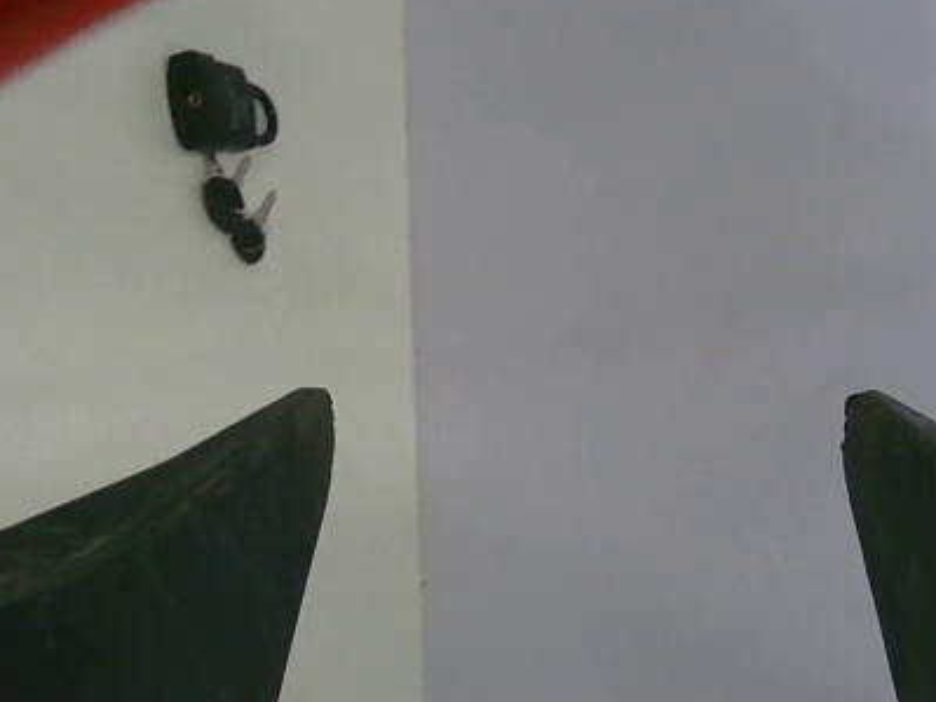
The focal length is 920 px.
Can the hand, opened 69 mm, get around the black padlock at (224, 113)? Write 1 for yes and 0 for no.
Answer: 1
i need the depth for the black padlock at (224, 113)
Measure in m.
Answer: 0.54 m
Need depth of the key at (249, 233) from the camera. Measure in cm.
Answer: 58 cm
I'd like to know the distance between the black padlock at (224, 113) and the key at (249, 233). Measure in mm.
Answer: 78 mm
